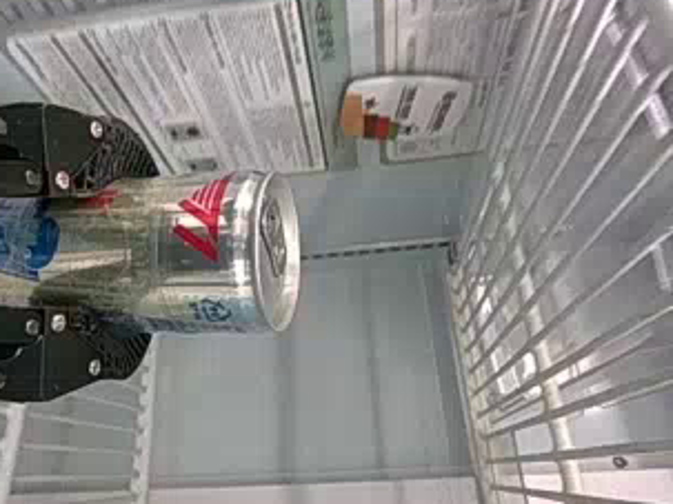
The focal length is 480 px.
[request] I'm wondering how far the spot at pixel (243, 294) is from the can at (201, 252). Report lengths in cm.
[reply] 1.8
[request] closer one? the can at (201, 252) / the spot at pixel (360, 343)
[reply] can at (201, 252)
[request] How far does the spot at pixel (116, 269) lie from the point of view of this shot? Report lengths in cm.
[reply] 14.7
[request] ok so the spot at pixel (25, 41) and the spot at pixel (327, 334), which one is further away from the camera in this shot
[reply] spot at pixel (327, 334)
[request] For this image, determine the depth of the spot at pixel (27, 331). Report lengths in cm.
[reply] 11.9
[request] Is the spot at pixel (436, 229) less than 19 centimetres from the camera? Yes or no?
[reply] no
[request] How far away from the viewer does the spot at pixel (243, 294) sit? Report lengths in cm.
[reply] 14.6
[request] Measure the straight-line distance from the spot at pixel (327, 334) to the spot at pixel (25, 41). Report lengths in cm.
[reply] 32.5
